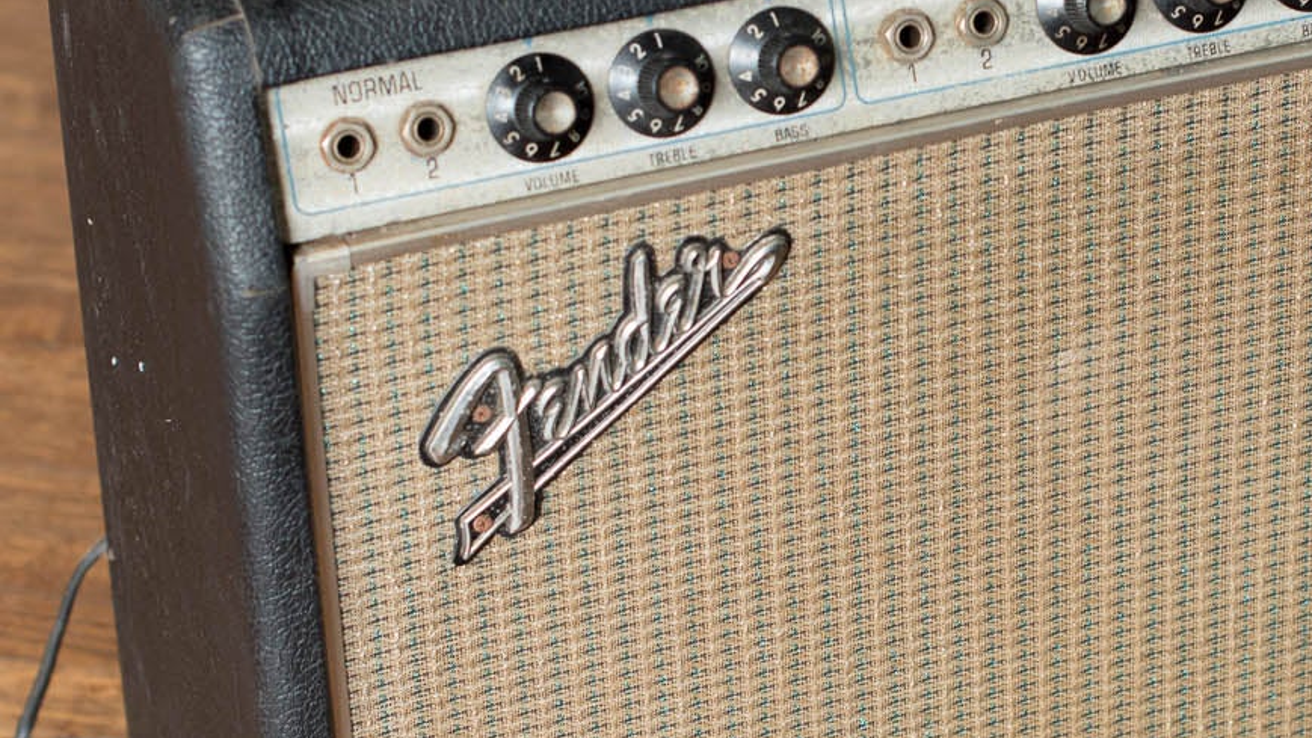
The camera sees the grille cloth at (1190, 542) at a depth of 1.6m.
